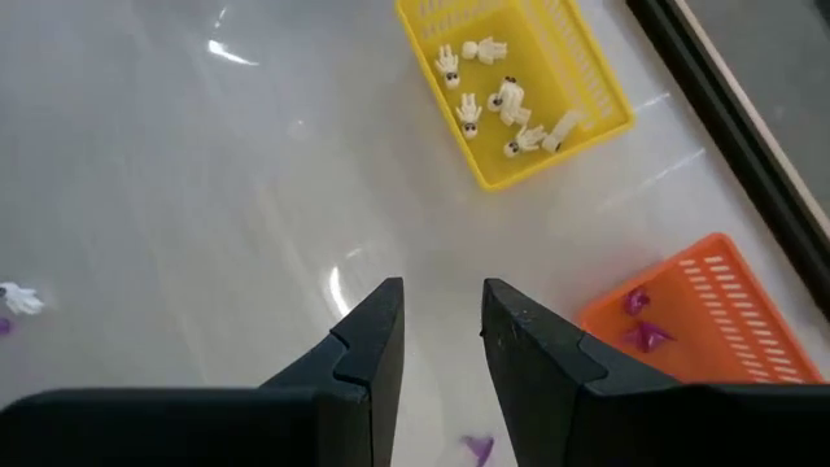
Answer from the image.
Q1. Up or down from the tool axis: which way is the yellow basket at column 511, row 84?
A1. To aim directly at the yellow basket at column 511, row 84, the end effector must shift, in its own frame, up.

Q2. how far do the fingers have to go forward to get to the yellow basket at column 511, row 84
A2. Estimated 24.1 cm.

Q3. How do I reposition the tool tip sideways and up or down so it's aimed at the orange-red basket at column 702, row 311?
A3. You'd go 20.6 cm to the right and 11.2 cm down.

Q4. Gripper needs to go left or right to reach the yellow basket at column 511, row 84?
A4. Right, I think.

